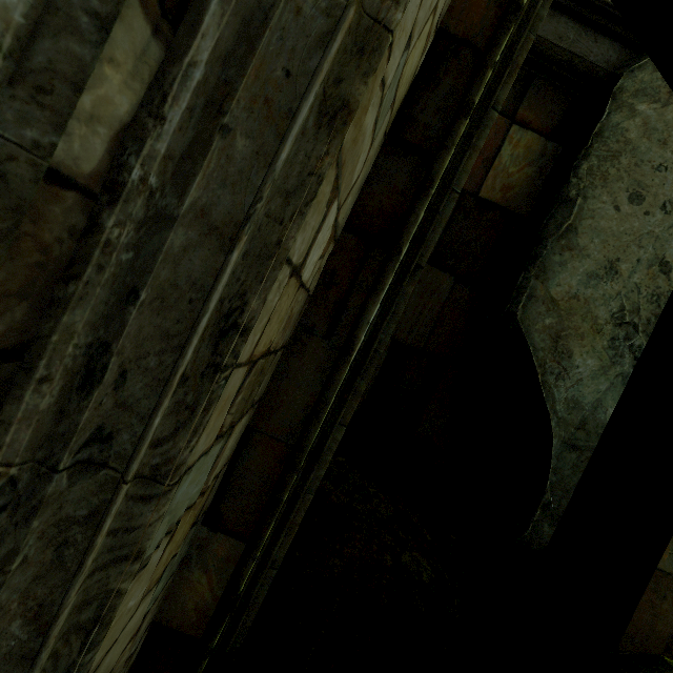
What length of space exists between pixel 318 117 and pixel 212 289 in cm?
51

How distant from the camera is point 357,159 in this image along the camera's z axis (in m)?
1.38

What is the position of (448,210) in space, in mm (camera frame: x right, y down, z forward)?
(727, -816, 2186)

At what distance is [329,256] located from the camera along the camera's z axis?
2.06 metres

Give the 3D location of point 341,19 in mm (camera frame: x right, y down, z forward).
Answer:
(11, -770, 817)

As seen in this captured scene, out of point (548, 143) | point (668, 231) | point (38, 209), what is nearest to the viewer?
point (38, 209)

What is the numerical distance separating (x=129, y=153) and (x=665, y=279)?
214 inches

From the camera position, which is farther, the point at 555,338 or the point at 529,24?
the point at 555,338

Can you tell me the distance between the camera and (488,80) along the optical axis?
207 cm

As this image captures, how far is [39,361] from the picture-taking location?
0.68 meters

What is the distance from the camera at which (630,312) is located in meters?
4.00

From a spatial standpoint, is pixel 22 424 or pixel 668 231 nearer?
pixel 22 424

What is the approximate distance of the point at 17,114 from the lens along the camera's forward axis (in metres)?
0.45

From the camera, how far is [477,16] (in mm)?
2051

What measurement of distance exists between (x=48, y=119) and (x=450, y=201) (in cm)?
213

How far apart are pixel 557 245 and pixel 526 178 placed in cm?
124

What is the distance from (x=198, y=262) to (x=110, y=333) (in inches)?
9.9

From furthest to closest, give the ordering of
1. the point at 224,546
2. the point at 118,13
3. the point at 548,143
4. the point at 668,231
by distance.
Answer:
the point at 548,143
the point at 668,231
the point at 224,546
the point at 118,13

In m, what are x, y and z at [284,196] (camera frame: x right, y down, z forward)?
(-0.13, -0.36, 0.86)

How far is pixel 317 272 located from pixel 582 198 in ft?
13.5

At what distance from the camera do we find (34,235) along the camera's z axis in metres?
0.58

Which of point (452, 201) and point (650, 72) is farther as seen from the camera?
point (650, 72)

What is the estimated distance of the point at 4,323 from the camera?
604mm
